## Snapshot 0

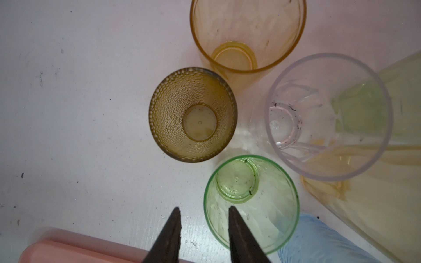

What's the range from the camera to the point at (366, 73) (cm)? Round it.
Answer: 10 cm
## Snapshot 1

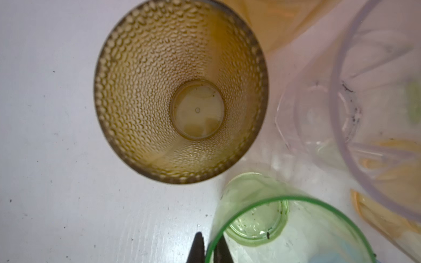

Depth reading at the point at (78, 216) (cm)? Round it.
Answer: 16 cm
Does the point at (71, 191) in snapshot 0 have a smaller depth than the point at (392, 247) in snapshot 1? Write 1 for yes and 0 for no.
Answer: 0
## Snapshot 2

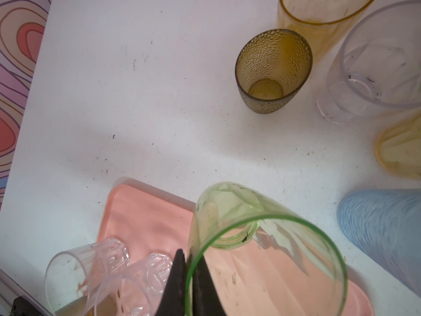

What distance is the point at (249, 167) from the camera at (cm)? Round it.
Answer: 27 cm
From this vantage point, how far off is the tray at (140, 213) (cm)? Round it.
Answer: 29 cm
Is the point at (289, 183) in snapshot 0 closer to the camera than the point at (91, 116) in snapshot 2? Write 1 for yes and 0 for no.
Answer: 1
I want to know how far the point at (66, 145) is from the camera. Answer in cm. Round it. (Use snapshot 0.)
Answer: 21 cm
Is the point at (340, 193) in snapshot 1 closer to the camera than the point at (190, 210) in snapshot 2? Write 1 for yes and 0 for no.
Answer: 1
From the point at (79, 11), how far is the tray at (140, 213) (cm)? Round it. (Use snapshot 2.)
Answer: 46 cm
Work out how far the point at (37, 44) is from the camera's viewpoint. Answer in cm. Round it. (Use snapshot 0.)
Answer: 22 cm
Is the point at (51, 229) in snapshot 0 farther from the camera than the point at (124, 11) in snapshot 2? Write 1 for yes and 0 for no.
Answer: 0
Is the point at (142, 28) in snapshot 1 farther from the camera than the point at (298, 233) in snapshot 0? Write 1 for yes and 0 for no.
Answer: 0
